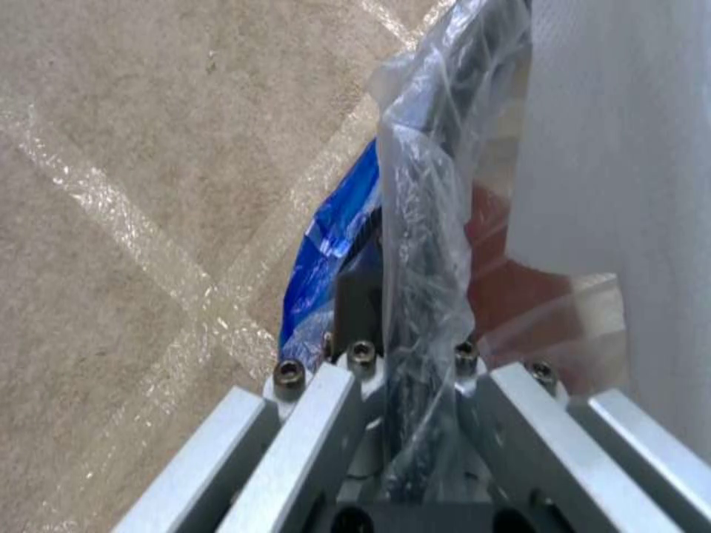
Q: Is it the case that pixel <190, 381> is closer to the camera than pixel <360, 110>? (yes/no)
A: Yes.
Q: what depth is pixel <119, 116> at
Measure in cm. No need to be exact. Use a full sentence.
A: From the viewpoint of this photo, pixel <119, 116> is 47cm away.
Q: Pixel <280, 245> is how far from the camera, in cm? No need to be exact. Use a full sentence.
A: In camera coordinates, pixel <280, 245> has a depth of 47cm.
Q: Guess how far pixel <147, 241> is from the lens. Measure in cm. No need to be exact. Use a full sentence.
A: The camera depth at pixel <147, 241> is 42cm.
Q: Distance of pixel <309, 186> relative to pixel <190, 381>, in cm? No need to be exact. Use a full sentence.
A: The actual distance between pixel <190, 381> and pixel <309, 186> is close to 24cm.
